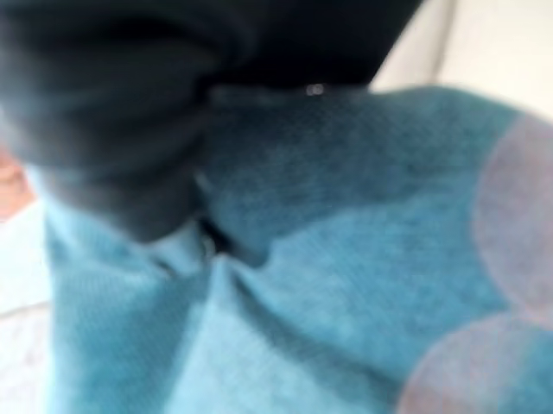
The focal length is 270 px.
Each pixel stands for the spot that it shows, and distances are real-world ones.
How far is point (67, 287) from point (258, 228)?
0.211 ft

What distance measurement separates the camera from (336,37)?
0.069 m

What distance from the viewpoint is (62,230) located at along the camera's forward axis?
0.080 metres

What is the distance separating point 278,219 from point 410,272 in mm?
40

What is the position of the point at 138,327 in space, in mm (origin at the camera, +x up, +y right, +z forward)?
(-36, -41, 91)

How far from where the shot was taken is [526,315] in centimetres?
7.8

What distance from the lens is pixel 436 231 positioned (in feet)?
0.251

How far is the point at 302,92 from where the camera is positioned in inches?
3.01

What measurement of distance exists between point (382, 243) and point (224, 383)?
0.070m

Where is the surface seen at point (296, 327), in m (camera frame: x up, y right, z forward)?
(-0.034, 0.011, 0.086)

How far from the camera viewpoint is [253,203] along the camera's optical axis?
7.6 centimetres

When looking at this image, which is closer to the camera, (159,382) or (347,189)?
(347,189)

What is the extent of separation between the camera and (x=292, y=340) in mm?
87

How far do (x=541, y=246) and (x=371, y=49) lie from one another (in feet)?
0.236

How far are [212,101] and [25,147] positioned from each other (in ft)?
0.137

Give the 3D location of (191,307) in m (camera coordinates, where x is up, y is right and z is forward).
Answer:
(-0.030, -0.025, 0.094)

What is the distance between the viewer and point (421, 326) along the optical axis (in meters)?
0.081

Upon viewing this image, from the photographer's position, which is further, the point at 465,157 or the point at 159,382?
the point at 159,382

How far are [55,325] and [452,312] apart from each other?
12.3 centimetres

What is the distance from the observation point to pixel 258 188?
74mm
